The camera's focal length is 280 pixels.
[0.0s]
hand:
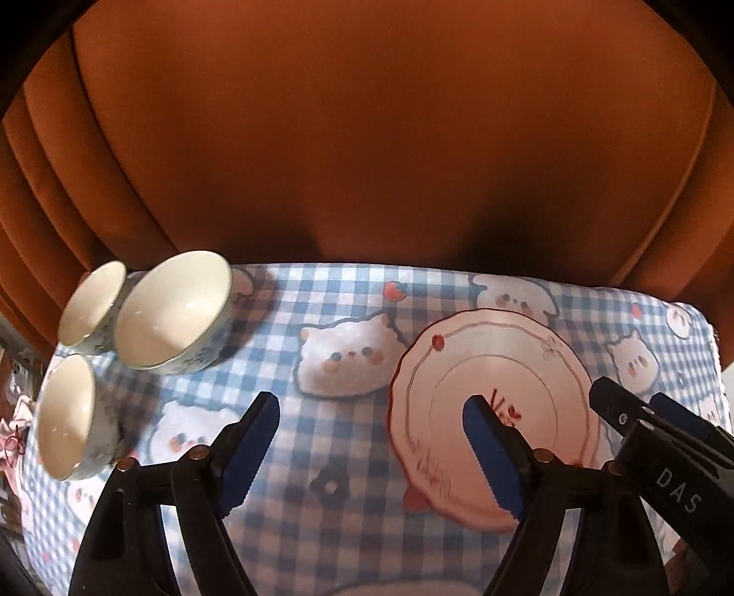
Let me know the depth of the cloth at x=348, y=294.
about 28.0 cm
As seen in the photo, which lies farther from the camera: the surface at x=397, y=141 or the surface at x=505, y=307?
the surface at x=505, y=307
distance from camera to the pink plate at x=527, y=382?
about 20.9 cm
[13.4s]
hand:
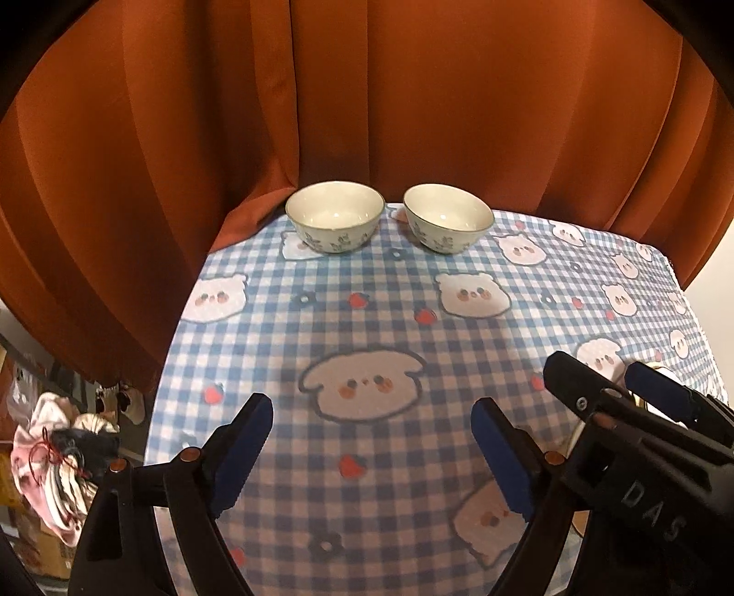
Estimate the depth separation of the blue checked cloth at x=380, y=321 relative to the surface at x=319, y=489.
about 10.7 cm
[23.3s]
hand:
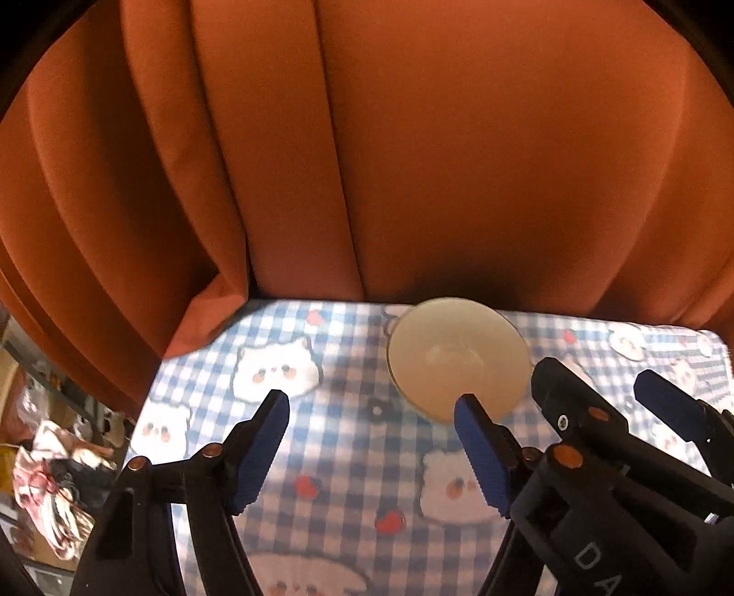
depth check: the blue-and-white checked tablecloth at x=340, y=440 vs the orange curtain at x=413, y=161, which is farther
the blue-and-white checked tablecloth
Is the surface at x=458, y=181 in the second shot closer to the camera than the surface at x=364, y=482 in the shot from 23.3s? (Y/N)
N
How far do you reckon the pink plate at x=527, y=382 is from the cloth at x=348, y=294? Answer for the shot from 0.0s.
about 18.8 cm
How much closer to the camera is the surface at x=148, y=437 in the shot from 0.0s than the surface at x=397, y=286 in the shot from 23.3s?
14.0 cm
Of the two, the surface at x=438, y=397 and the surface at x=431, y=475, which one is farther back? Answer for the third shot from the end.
the surface at x=438, y=397
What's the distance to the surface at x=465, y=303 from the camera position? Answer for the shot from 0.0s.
about 27.0 cm
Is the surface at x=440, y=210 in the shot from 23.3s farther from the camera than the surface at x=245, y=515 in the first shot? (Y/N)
Y
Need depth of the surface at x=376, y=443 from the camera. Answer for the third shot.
about 24.0 cm
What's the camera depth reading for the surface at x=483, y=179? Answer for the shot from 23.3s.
about 20.3 cm
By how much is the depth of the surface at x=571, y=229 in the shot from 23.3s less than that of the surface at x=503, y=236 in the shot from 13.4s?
20.3 cm
